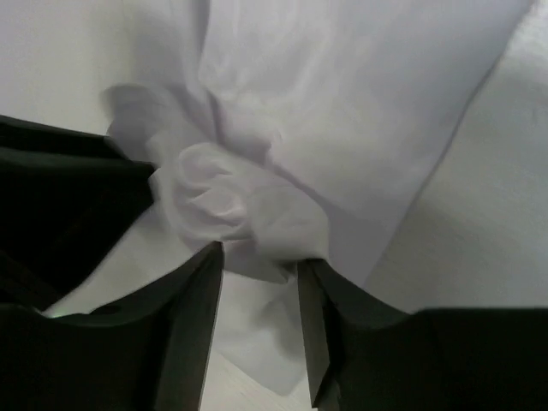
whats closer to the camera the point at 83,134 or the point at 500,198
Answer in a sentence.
The point at 500,198 is nearer.
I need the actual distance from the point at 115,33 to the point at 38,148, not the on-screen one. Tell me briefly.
0.115 m
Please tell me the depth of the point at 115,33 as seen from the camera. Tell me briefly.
Somewhere near 0.233 m.
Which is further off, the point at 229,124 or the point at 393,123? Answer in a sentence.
It's the point at 229,124.
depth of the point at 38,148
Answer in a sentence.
That's 0.166 m.
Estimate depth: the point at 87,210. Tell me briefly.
Approximately 0.152 m.
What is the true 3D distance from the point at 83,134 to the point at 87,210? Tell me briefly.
Looks like 0.055 m.
